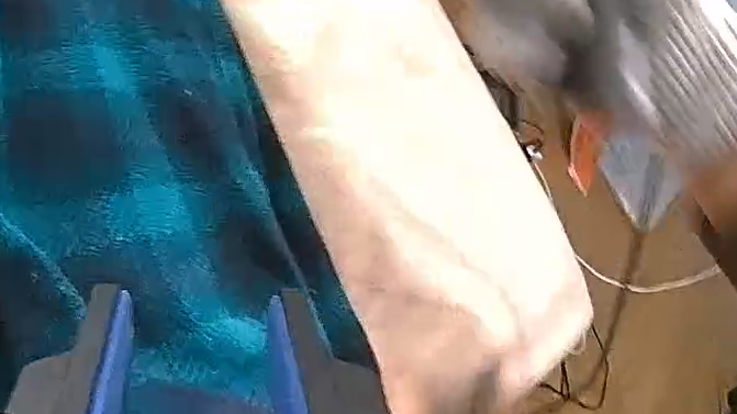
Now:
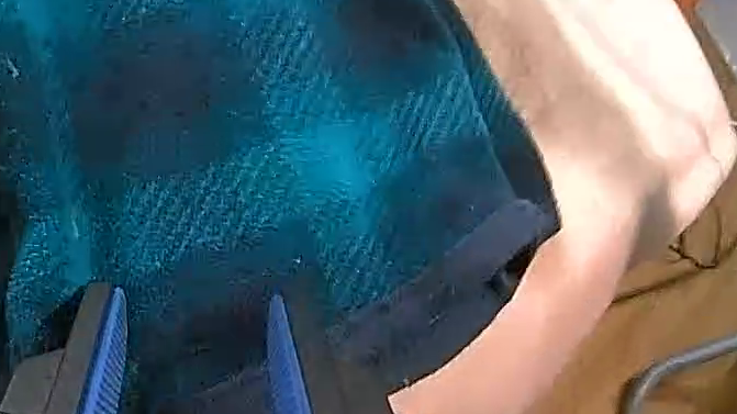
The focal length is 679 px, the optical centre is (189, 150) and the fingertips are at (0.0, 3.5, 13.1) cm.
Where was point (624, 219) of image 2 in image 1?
[462, 388]
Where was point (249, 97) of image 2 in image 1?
[169, 303]
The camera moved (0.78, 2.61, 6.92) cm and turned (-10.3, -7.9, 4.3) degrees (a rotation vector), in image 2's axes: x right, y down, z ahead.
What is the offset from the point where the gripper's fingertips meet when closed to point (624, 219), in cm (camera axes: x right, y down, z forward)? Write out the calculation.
Match in image 1: (462, 388)
Lens distortion: too large to triangulate
Depth by eye ~ 22.4 cm
Right of the camera ~ 16.9 cm
Down from the camera ~ 2.7 cm
From the fingertips = (right, down, depth) - fingertips = (16.9, 2.7, 22.4) - (0.0, 3.5, 13.1) = (16.9, -0.8, 9.3) cm
Would the fingertips close on that exact spot? no
